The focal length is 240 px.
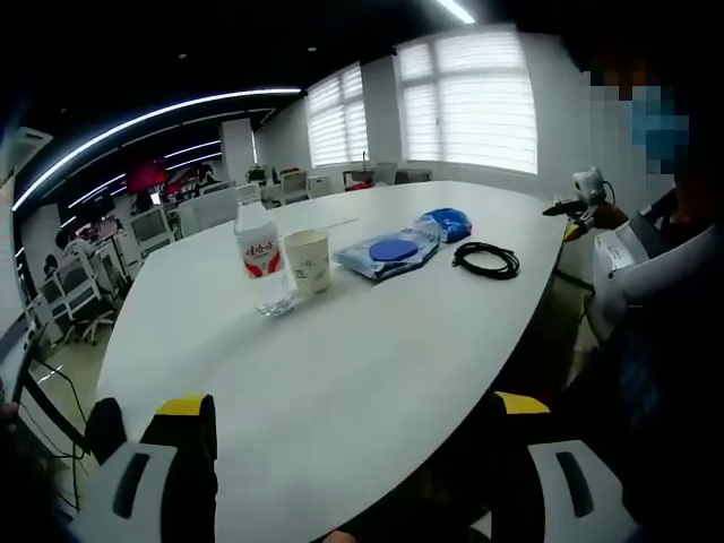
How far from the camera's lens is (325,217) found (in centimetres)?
78.8

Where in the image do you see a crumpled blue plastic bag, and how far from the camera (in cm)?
[444,223], 52.0 cm

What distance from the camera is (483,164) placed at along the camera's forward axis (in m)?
2.03

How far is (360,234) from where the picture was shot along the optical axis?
1.930ft

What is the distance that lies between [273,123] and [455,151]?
544.7 cm

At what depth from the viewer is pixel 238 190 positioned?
0.787ft

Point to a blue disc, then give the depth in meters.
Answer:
(389, 253), 0.434 meters

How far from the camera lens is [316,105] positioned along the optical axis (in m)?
3.69

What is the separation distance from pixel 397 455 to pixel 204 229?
1361 millimetres

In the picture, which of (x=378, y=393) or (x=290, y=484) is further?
(x=378, y=393)

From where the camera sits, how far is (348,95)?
3.01m

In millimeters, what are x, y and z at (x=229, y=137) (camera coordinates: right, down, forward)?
(-3240, -3741, 4549)

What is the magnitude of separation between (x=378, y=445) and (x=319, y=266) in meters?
0.25

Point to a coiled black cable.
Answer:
[487,260]

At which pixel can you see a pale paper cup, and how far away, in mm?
[308,261], 329 mm

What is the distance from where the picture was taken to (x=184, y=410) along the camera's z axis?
0.232ft

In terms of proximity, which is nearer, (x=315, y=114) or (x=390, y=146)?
(x=390, y=146)

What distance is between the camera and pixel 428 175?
2479mm

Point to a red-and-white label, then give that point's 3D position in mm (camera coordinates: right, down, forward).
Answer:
(259, 251), at (-116, -41, 265)

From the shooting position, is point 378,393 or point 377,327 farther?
point 377,327

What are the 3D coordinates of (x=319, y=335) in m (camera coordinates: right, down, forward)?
(-0.045, 0.058, 0.277)

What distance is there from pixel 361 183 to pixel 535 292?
9.306 feet
